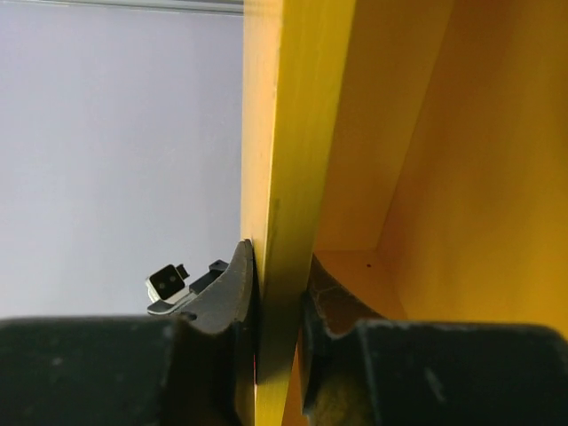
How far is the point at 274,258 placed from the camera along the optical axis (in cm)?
9.1

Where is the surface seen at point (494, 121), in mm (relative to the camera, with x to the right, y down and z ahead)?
(138, -61, 225)

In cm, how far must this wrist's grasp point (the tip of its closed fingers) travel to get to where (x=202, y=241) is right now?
68.8

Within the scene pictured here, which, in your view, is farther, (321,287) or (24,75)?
(24,75)

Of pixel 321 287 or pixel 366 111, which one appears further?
pixel 366 111

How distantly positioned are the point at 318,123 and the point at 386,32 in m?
0.237

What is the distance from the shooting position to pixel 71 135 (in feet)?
2.414

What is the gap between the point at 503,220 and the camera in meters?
0.218

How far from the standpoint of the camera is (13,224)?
0.727 meters

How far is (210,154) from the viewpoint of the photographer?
2.622 feet

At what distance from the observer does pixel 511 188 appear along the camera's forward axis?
0.695 feet

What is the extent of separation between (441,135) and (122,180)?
68.8cm

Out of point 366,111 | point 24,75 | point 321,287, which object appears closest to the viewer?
point 321,287

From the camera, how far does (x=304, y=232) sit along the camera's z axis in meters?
0.089

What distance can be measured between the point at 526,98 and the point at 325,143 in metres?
0.190

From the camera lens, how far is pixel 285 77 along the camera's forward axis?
0.071 metres

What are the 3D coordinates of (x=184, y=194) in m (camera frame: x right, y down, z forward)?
(-0.228, -0.044, 0.794)

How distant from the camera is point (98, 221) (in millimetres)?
762

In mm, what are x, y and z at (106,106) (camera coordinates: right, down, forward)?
(-384, -234, 745)

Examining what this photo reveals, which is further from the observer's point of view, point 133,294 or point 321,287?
point 133,294

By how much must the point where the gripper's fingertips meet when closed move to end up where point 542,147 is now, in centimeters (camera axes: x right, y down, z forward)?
(14.7, -5.4, 4.3)

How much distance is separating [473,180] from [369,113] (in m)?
0.102

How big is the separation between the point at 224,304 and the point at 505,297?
0.679 feet

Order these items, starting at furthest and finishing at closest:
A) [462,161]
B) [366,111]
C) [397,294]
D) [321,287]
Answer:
[397,294] → [366,111] → [462,161] → [321,287]

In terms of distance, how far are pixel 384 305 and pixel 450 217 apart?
0.107m

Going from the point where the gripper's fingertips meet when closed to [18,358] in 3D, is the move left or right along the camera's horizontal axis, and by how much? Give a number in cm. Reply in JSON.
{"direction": "left", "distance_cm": 2.2}

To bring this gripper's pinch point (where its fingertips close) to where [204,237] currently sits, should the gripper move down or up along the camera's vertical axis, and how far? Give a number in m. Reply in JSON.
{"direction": "down", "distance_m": 0.038}
